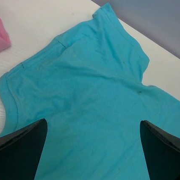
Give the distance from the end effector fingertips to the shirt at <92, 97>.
6.5 in

